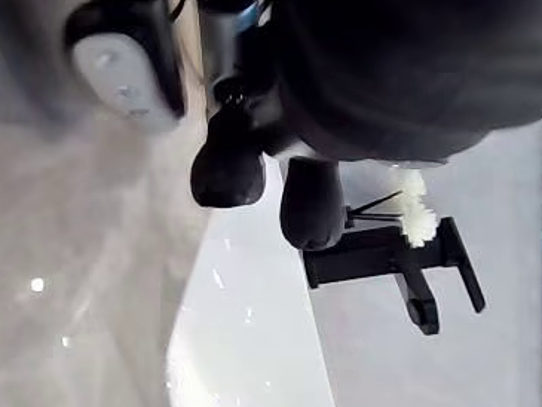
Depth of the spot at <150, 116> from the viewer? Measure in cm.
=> 11.8 cm.
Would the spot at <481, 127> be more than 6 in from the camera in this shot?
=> No.
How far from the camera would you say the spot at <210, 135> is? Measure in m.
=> 0.104 m.
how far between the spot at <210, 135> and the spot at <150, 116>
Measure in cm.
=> 2.3 cm.
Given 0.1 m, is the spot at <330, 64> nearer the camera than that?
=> Yes.
